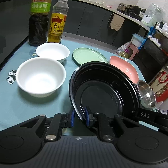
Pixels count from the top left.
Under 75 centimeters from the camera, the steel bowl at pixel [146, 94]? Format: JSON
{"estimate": true}
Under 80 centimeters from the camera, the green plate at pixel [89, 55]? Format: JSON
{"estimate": true}
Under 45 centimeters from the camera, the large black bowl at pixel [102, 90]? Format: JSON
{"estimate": true}
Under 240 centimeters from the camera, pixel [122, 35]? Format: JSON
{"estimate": true}
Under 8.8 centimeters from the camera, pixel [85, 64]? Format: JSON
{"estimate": false}
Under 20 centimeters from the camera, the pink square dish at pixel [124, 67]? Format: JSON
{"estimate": false}
